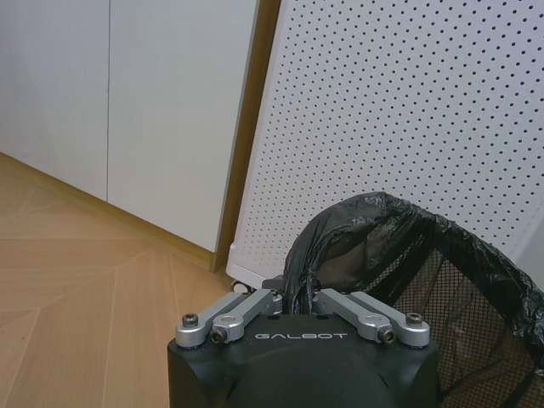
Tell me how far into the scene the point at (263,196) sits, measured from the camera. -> 0.747 m
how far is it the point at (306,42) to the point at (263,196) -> 0.321 m
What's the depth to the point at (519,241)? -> 0.566 m
